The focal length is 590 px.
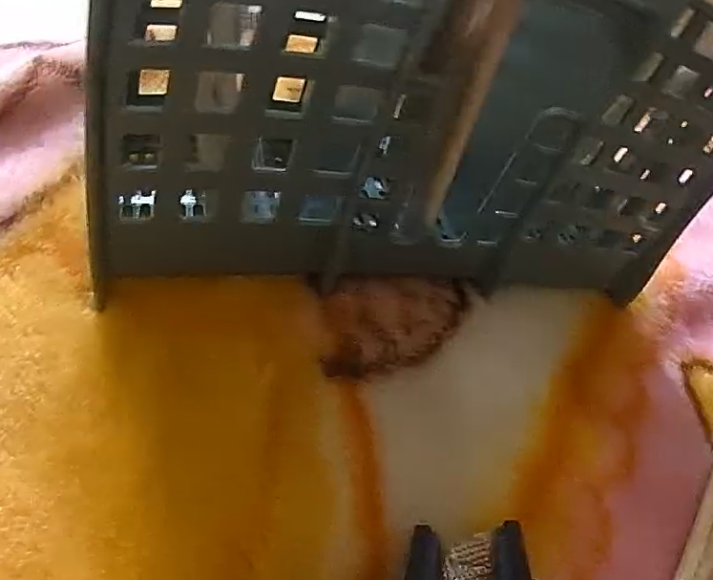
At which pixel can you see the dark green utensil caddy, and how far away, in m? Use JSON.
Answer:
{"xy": [286, 118], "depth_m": 0.116}

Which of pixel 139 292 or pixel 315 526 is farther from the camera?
pixel 139 292

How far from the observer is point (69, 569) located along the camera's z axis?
0.290 feet

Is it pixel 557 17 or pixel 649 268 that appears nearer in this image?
pixel 557 17

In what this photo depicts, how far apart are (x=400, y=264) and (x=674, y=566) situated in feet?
0.352

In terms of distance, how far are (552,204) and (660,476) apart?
3.17 inches

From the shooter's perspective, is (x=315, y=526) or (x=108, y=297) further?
(x=108, y=297)

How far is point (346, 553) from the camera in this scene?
0.104 m

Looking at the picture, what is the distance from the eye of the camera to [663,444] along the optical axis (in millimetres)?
148

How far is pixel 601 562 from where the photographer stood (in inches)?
4.54

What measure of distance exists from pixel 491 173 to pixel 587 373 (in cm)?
6.4

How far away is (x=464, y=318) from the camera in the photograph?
15.8cm

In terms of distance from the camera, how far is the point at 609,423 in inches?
5.79

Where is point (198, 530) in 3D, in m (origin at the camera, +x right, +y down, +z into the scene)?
(-0.031, 0.043, 0.100)

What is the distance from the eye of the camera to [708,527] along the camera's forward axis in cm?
12.9

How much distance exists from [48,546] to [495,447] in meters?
0.100

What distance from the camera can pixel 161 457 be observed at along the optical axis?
0.109 meters

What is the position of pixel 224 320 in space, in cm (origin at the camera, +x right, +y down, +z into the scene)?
(-3.1, 0.6, 13.7)
